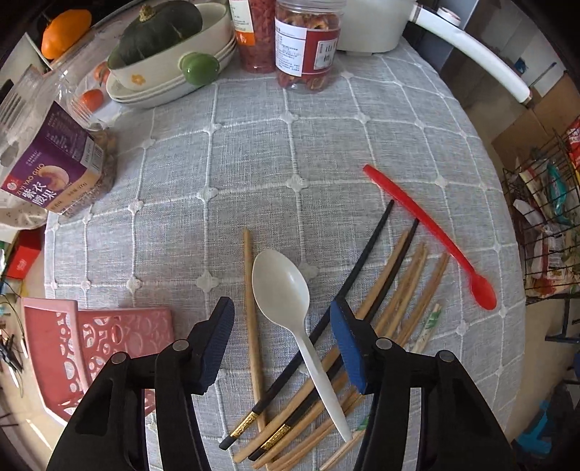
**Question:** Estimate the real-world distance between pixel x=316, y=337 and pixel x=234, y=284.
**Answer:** 71 mm

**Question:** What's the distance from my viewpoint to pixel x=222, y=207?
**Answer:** 169 mm

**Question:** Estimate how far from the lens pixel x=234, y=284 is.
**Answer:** 158 mm

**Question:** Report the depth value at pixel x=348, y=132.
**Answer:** 183 mm

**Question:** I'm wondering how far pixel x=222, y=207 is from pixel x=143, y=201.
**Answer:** 78 mm

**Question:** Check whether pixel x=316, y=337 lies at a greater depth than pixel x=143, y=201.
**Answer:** nope

